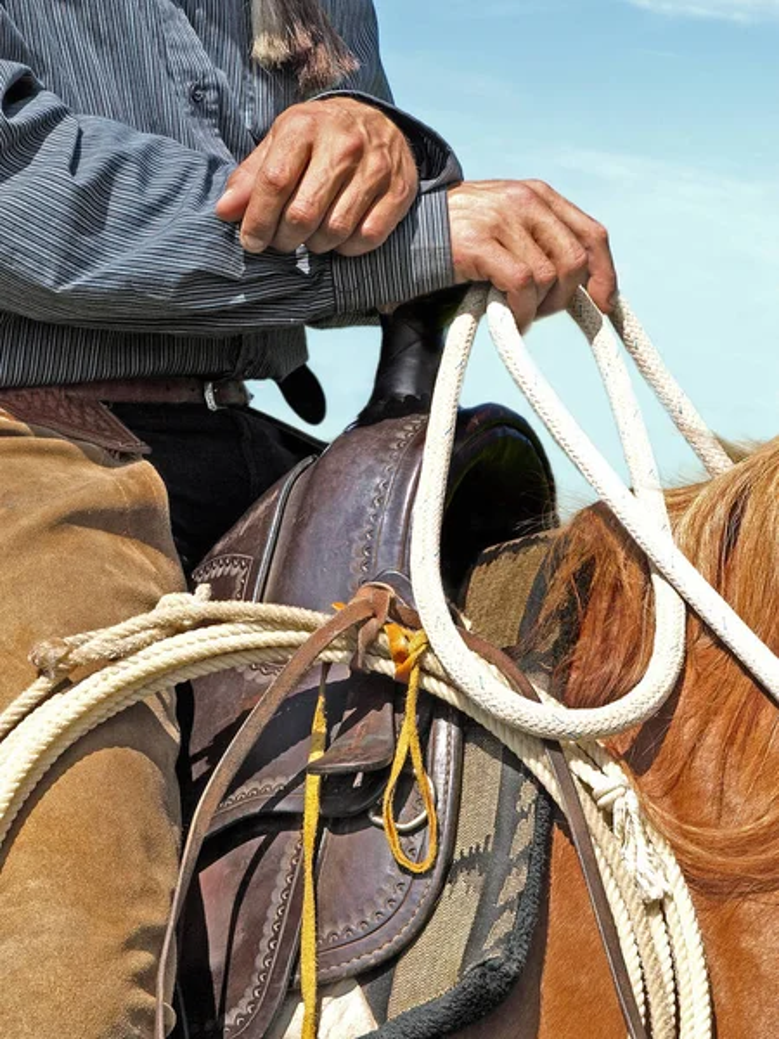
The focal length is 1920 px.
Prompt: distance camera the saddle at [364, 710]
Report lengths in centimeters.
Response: I'd say 109.2 cm.

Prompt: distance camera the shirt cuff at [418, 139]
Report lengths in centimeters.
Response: I'd say 120.1 cm.

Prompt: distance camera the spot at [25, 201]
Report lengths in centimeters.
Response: I'd say 109.6 cm.

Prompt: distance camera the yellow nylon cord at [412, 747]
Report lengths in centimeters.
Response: I'd say 105.4 cm.

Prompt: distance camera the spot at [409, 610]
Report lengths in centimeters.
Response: I'd say 108.9 cm.

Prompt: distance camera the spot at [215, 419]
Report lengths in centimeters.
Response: I'd say 127.3 cm.

